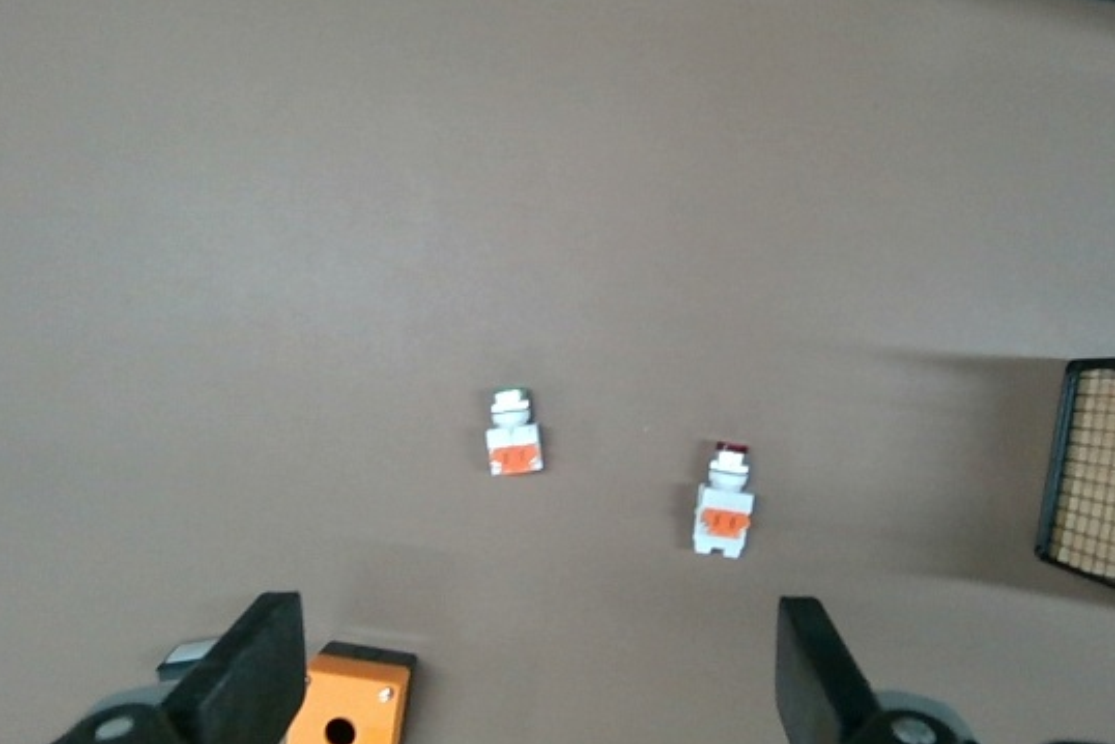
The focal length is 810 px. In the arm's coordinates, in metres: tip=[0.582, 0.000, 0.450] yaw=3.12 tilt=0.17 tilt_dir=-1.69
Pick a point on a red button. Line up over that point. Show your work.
Red button: pixel (724, 508)
Where the gripper would land: (570, 468)
Error right in the image: about 0.113 m
Error up in the image: about -0.030 m
Image right, in the arm's axes = (cos(yaw), sin(yaw)) = (cos(3.12), sin(3.12)) = (-1.000, 0.022)
Image up, in the arm's axes = (-sin(yaw), cos(yaw)) = (-0.022, -1.000)
Move = error right * image right + error up * image up = 0.113 * (-1.000, 0.022) + (-0.030) * (-0.022, -1.000) = (-0.112, 0.032) m
Goal = tip + move = (0.582, 0.000) + (-0.112, 0.032) = (0.470, 0.032) m
Length of the move = sqrt((-0.112)^2 + 0.032^2) = 0.116 m
Lined up before the move (within 0.02 m)? 0.116 >= 0.02, so no
